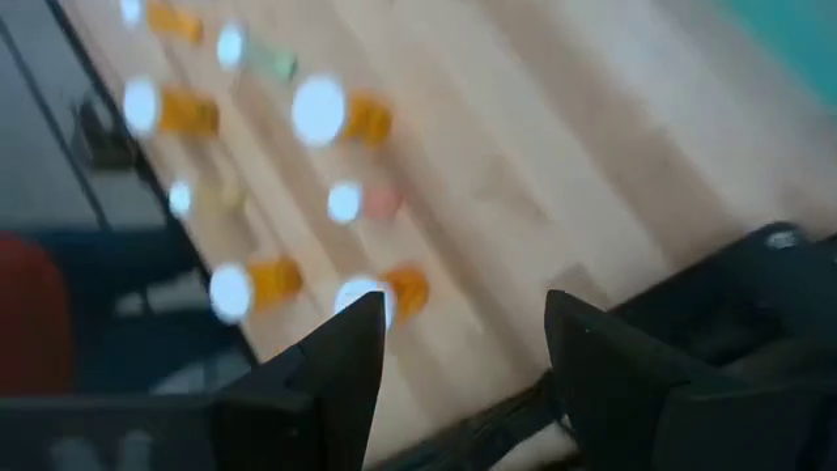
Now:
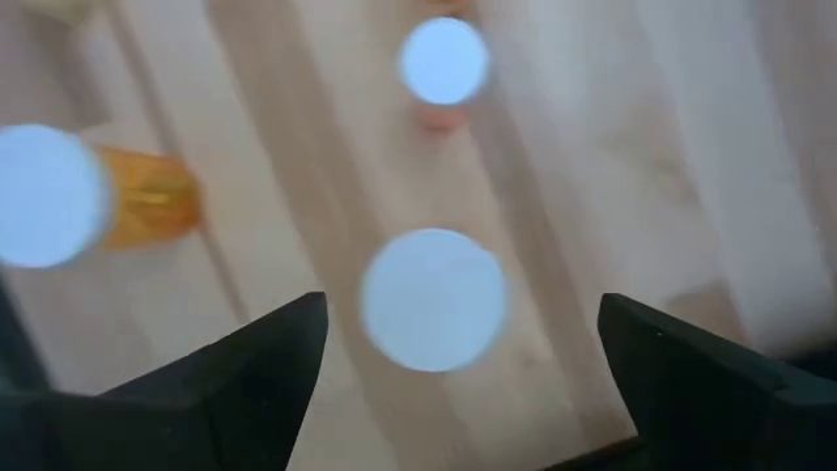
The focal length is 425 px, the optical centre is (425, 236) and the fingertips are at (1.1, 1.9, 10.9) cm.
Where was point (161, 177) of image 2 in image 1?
[277, 269]
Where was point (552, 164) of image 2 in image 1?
[451, 215]
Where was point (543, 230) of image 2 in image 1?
[458, 254]
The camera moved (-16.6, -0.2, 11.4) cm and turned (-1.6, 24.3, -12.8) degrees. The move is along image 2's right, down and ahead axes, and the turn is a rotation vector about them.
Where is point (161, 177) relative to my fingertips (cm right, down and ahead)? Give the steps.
Same point in image 1: (277, 269)
Lens distortion: small
Corrected for the turn = (277, 269) rotated by (1.6, -24.3, 12.8) degrees = (20, 197)
Parallax in x = 20 - 161 = -141 px
Pixels from centre = 20 - 425 = -405 px
Depth = (focal length * move right - pixels from centre * move ahead) / parallax = (425 * (-16.6) - (-405) * 11.4) / (-141) = (-7055 - (-4617)) / (-141) = -2438 / (-141) = 17.3 cm
Right of the camera ~ -10.9 cm
Down from the camera ~ -2.4 cm
Offset = (right, down, depth) - fingertips = (-10.9, -2.4, 17.3) - (1.1, 1.9, 10.9) = (-12.0, -4.3, 6.4) cm
Between the fingers? no
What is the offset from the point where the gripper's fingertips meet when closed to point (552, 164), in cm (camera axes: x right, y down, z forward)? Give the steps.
Same point in image 1: (451, 215)
Lens distortion: small
Corrected for the turn = (451, 215) rotated by (1.6, -24.3, 12.8) degrees = (271, 187)
Parallax in x = 271 - 552 = -281 px
Pixels from centre = 271 - 425 = -154 px
Depth = (focal length * move right - pixels from centre * move ahead) / parallax = (425 * (-16.6) - (-154) * 11.4) / (-281) = (-7055 - (-1755.6)) / (-281) = -5299.4 / (-281) = 18.9 cm
Right of the camera = (x - centre x) * depth / focal length = (552 - 425) * 18.9 / 425 = 5.6 cm
Down from the camera = (y - centre y) * depth / focal length = (164 - 236) * 18.9 / 425 = -3.2 cm
Offset = (right, down, depth) - fingertips = (5.6, -3.2, 18.9) - (1.1, 1.9, 10.9) = (4.5, -5.1, 8.0) cm
Between the fingers? no
